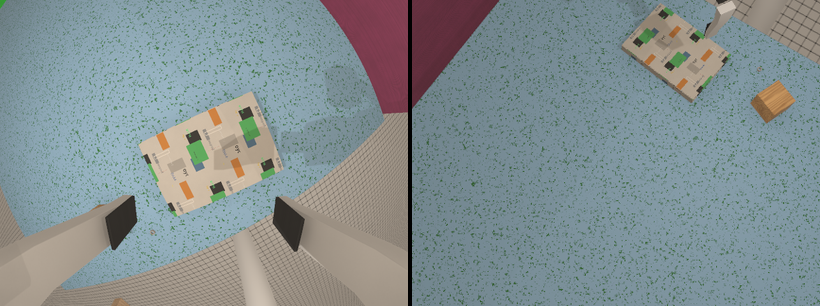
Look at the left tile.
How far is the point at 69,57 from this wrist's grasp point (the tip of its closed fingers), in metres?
0.450

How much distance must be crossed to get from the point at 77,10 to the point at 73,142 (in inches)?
14.25

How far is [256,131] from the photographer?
0.284m

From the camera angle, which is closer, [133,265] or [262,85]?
[262,85]

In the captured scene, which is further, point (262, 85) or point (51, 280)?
point (262, 85)

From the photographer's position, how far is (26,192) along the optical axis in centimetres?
34.2

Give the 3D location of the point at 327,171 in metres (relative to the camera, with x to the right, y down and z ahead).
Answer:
(0.255, 0.038, 0.311)

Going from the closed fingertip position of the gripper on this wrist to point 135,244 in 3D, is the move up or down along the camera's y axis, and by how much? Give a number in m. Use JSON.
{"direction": "down", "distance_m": 0.158}

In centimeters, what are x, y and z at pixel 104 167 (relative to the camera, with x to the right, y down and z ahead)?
(-20.1, 2.8, 32.2)

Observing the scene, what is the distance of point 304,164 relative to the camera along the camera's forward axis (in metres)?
0.311

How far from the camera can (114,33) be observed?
29.0cm

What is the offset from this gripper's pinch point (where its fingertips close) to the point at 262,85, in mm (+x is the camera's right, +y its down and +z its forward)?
(105, -166, 169)

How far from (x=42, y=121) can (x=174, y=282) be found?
133.9cm

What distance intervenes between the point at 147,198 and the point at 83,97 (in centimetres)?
25.1

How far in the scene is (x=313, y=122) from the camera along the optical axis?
30.1 centimetres

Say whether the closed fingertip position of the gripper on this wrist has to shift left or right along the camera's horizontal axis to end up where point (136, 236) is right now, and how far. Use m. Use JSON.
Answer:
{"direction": "left", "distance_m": 0.147}

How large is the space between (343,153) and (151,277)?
1.434 m

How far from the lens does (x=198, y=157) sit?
11.47 inches

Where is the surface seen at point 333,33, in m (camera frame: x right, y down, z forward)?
(0.301, -0.278, 0.274)

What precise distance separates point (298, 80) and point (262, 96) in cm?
8.7

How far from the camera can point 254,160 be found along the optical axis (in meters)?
0.289

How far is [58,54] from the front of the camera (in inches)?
11.64

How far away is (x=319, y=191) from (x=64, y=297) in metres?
3.011

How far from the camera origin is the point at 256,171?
0.291 m
